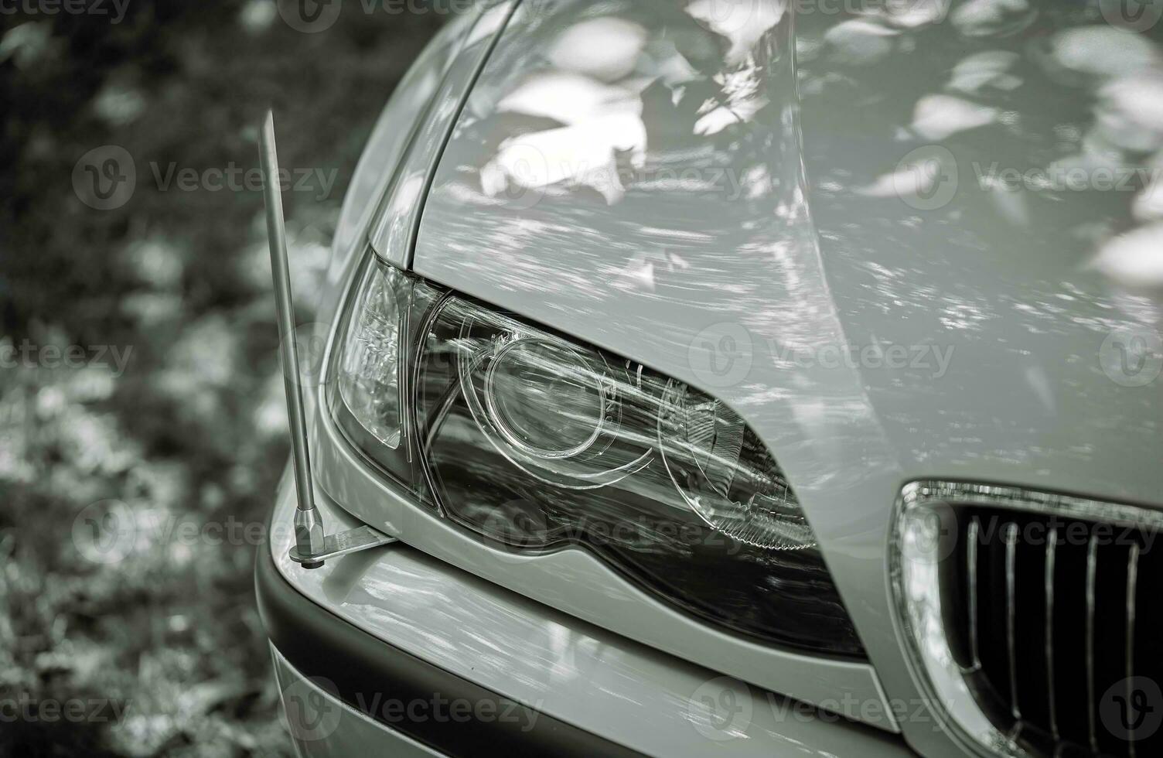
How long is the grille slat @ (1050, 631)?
0.134 m
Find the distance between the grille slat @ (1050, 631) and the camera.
0.901 m
